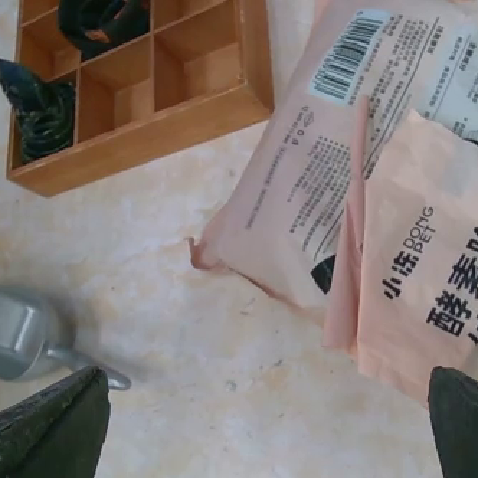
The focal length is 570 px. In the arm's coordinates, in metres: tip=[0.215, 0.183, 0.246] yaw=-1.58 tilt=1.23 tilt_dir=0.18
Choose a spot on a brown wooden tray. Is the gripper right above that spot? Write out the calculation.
Brown wooden tray: at (189, 84)
Going straight down, the gripper lands at: (445, 437)
Gap right in the picture ≈ -0.197 m
Gap up in the picture ≈ 0.314 m
Picture right, in the arm's axes = (cos(yaw), sin(yaw)) = (cos(-1.58), sin(-1.58)) = (-0.009, -1.000)
Picture up, in the arm's axes = (-sin(yaw), cos(yaw)) = (1.000, -0.009)
Move = gap right * picture right + gap up * picture up = -0.197 * (-0.009, -1.000) + 0.314 * (1.000, -0.009) = (0.316, 0.194) m
New position = tip + move = (0.215, 0.183) + (0.316, 0.194) = (0.531, 0.377) m
Distance to move = sqrt(0.316^2 + 0.194^2) = 0.371 m
Lined up (within 0.02 m)? 0.371 >= 0.02, so no
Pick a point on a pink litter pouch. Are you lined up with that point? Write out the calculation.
Pink litter pouch: at (454, 59)
Going straight down, the gripper lands at: (445, 437)
Gap right in the picture ≈ 0.034 m
Gap up in the picture ≈ 0.235 m
Picture right, in the arm's axes = (cos(yaw), sin(yaw)) = (cos(-1.58), sin(-1.58)) = (-0.009, -1.000)
Picture up, in the arm's axes = (-sin(yaw), cos(yaw)) = (1.000, -0.009)
Move = gap right * picture right + gap up * picture up = 0.034 * (-0.009, -1.000) + 0.235 * (1.000, -0.009) = (0.235, -0.036) m
New position = tip + move = (0.215, 0.183) + (0.235, -0.036) = (0.450, 0.147) m
Distance to move = sqrt(0.235^2 + (-0.036)^2) = 0.238 m
Lined up (within 0.02 m)? 0.238 >= 0.02, so no
